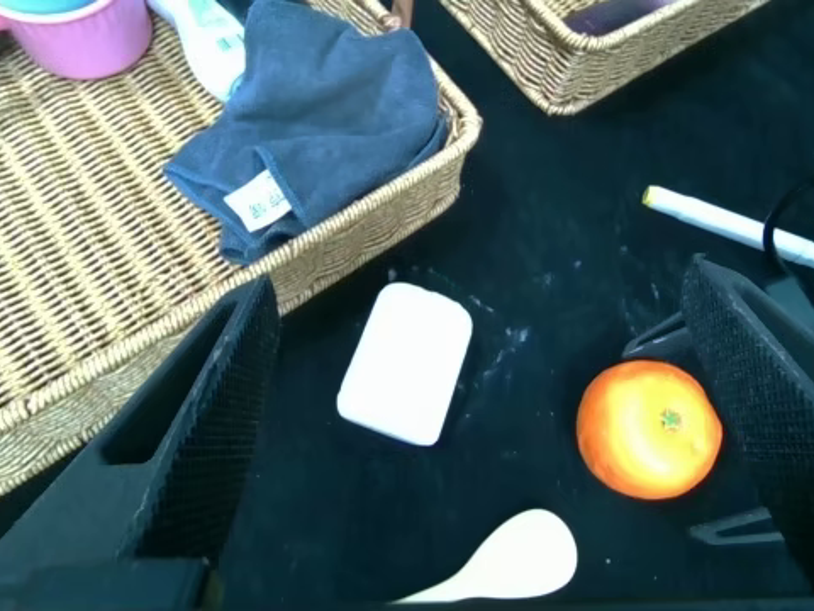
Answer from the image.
- After exchanging the two side halves of this picture, would the left half contain the orange located at <648, 430>?
- Yes
- If a person has spotted the orange located at <648, 430>, is looking leftward in the picture the right advice for finding the soap bar?
- Yes
